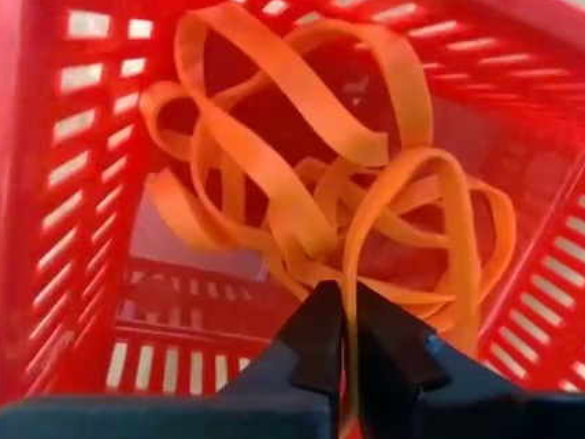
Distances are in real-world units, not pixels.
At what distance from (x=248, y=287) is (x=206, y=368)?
2.6 centimetres

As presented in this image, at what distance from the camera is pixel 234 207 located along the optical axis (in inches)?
4.15

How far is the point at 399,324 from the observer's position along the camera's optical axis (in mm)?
78

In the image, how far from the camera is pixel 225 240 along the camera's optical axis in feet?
0.343

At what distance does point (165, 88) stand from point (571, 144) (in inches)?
4.46

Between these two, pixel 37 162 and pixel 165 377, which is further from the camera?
pixel 165 377

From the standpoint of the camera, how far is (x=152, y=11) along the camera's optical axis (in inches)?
3.32

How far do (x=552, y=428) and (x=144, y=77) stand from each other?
9.0 centimetres

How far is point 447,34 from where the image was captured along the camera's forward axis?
0.074m

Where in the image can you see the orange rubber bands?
(321, 181)

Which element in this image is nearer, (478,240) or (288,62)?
(288,62)

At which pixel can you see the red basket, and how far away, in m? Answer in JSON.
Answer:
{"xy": [18, 181], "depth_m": 0.053}

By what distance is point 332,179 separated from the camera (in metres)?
0.104

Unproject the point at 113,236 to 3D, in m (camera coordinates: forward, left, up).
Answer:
(0.105, 0.043, -0.004)

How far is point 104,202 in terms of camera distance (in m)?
0.092

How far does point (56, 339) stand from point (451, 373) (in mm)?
72

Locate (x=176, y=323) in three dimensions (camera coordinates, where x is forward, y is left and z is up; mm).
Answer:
(129, 34, -30)

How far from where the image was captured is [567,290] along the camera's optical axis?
0.132 meters

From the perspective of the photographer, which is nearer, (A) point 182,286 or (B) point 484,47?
(B) point 484,47
